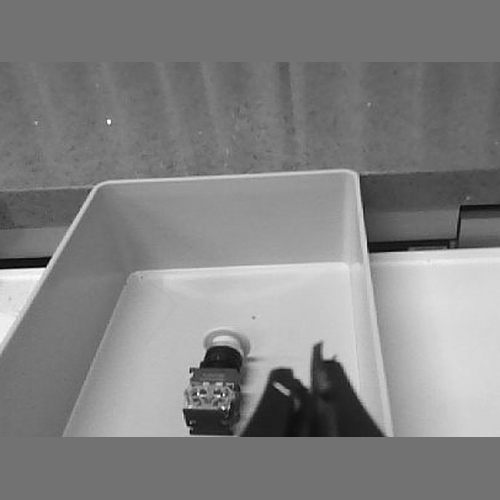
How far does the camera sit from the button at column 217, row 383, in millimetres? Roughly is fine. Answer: About 440 mm from the camera.
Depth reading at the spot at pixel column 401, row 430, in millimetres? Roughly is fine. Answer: 427 mm.
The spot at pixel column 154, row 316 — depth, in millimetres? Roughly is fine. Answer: Close to 553 mm.
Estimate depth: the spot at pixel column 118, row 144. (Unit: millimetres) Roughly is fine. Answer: Roughly 653 mm.
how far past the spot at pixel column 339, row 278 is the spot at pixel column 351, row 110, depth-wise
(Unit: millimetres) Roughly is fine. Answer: The gap is 103 mm.
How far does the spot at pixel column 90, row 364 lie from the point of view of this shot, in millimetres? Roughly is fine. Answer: Roughly 511 mm.
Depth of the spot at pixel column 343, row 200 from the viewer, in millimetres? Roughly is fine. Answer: 548 mm, roughly.
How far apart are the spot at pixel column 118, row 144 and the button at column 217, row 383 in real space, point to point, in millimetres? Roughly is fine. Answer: Estimated: 318 mm.
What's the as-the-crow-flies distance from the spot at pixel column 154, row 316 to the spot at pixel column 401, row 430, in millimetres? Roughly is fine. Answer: roughly 241 mm
